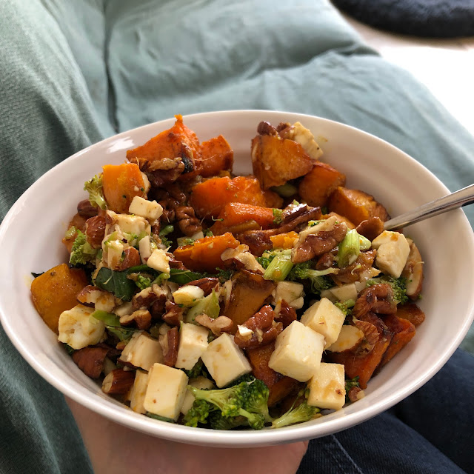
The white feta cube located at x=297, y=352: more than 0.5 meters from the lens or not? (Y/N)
N
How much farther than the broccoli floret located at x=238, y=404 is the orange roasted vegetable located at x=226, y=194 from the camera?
~0.065 meters
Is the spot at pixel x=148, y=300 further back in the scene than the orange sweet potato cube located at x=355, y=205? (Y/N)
N
